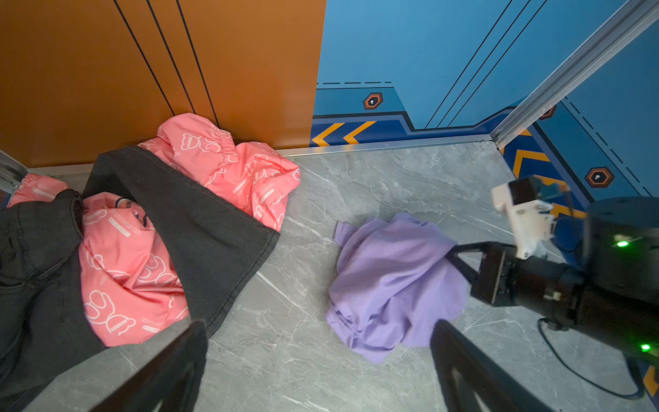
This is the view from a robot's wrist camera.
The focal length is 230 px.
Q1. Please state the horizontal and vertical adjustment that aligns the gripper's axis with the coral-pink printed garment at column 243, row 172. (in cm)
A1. Left: 15.5 cm and down: 7.0 cm

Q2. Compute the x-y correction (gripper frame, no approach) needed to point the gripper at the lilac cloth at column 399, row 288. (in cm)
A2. Right: 12.2 cm and down: 18.5 cm

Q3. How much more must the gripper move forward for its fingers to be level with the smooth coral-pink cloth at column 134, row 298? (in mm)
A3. 165 mm

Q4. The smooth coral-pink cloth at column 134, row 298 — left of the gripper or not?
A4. Yes

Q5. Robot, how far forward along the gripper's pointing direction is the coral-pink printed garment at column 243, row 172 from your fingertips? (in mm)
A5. 381 mm

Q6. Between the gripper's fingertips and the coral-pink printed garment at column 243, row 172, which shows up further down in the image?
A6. The gripper's fingertips

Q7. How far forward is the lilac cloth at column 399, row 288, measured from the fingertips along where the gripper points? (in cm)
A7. 20.2 cm

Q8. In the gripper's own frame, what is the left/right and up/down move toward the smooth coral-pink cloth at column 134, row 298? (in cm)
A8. Left: 25.3 cm and down: 16.0 cm

